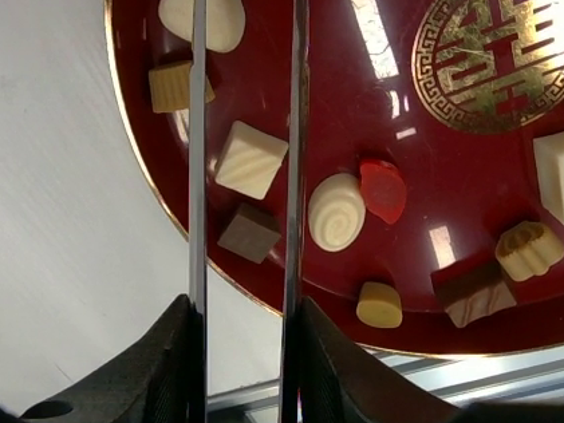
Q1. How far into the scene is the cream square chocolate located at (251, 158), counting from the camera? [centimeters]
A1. It's 22cm away.

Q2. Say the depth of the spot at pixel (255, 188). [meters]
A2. 0.23m.

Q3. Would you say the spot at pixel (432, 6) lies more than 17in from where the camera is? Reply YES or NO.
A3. NO.

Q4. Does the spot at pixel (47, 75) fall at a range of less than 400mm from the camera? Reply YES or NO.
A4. YES.

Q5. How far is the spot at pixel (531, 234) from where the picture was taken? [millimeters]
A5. Somewhere near 243mm.

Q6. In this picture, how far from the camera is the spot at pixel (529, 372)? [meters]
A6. 0.32m from the camera.

